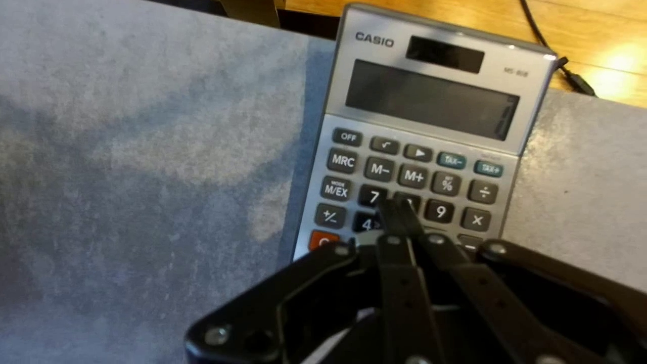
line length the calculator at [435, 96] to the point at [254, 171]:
101 millimetres
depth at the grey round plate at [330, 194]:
not in frame
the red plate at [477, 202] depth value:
not in frame
